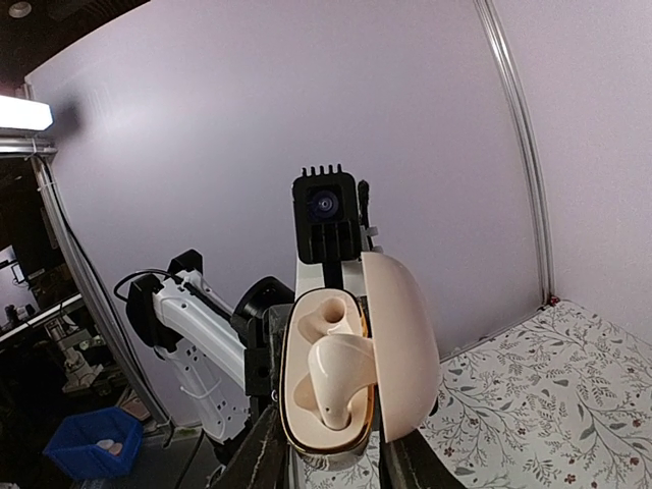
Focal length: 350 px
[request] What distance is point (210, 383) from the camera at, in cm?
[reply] Approximately 43.3 cm
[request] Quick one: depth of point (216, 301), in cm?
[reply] Approximately 35.9 cm
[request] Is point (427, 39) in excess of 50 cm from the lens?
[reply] Yes
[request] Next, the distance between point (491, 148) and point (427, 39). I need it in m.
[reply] Approximately 0.275 m
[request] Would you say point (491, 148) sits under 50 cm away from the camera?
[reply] No
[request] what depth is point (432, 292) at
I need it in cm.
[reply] Approximately 74.5 cm
